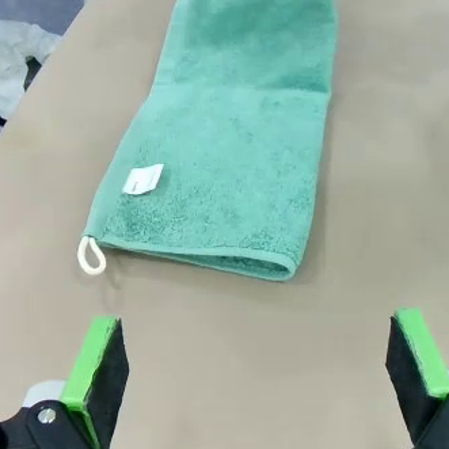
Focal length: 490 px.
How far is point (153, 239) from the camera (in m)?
0.38
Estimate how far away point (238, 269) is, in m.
0.36
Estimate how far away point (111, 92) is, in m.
0.50
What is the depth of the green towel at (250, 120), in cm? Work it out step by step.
Real size ≈ 17.9 cm
Edges: (147, 99), (322, 136)
Size in pixels = sqrt((322 - 147)^2 + (136 - 99)^2) = 179 px
Distance from the camera = focal length * real size / size in pixels = 490 * 17.9 / 179 = 49.0 cm
